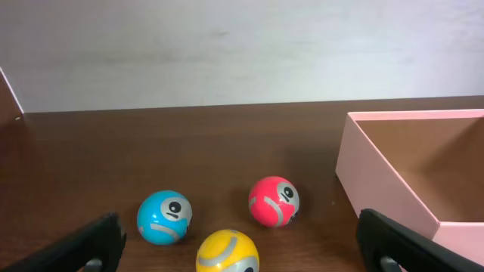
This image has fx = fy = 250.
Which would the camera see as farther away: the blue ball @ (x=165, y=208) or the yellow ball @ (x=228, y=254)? The blue ball.
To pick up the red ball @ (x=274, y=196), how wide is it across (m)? Approximately 0.06 meters.
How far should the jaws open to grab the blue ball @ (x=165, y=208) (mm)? Approximately 55 millimeters.
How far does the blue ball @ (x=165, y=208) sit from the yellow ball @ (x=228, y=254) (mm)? Approximately 85 millimeters.
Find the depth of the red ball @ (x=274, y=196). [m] Approximately 0.27 meters.
